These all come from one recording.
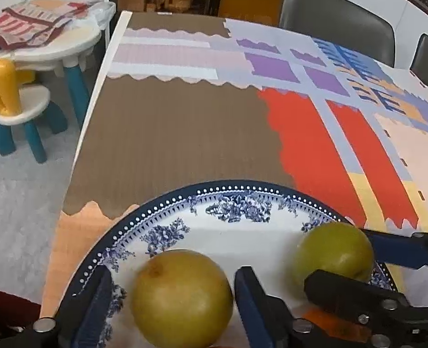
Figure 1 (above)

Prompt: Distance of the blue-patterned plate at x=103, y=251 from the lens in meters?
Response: ~0.135 meters

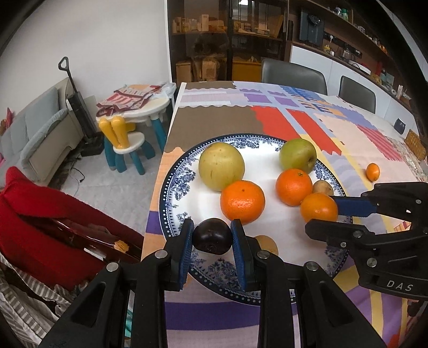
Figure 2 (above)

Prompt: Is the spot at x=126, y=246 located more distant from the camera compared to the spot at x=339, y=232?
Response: yep

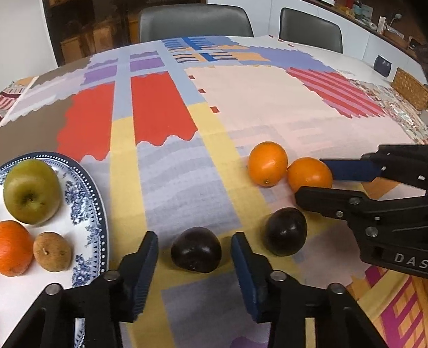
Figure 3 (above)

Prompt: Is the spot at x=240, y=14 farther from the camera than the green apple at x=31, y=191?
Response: yep

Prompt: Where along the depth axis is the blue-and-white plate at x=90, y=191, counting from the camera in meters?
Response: ~0.127 meters

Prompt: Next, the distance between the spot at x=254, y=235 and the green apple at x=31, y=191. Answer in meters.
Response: ~0.153 meters

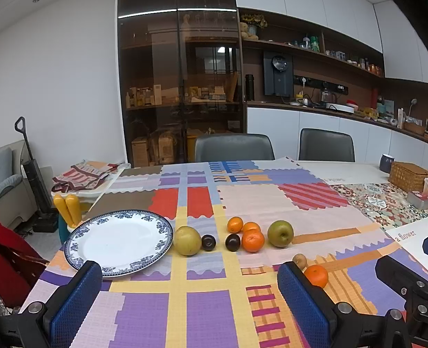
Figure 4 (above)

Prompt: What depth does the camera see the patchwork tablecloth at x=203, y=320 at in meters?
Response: ~0.219 meters

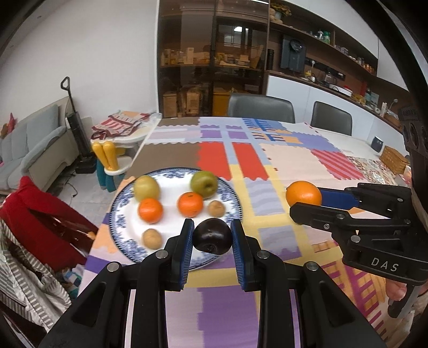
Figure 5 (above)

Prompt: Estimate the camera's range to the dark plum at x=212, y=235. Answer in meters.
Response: ~0.103 meters

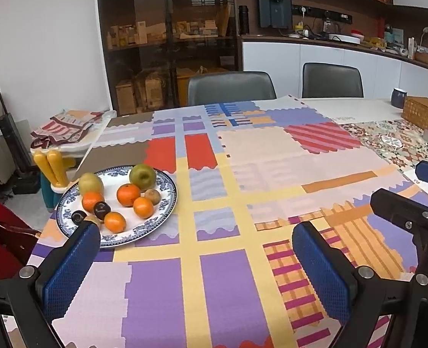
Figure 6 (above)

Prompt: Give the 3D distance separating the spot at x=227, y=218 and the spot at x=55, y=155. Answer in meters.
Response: ~1.181 meters

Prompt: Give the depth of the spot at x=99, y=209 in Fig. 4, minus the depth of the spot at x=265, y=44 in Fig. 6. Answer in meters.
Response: -0.714 meters

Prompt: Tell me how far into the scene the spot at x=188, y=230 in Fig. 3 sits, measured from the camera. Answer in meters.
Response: ~0.111 meters

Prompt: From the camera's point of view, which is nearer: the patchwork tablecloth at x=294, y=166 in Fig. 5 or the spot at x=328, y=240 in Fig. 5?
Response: the spot at x=328, y=240 in Fig. 5

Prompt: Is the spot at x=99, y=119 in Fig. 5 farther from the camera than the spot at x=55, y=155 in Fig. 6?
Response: yep

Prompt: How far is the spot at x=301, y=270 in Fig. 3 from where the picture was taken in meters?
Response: ~0.116 meters

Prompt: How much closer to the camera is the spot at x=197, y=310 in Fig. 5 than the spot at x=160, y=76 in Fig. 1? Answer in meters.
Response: 0.136 meters

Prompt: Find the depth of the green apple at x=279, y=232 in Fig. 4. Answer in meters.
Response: ~0.349 meters

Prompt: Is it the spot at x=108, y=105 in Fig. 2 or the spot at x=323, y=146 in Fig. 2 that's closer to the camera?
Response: the spot at x=323, y=146 in Fig. 2

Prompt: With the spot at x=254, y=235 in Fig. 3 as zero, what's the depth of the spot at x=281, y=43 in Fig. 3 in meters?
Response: ~0.390 meters

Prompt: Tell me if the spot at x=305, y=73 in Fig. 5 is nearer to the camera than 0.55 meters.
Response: nope

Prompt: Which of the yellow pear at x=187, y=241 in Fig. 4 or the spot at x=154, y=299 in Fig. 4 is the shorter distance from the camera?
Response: the spot at x=154, y=299 in Fig. 4

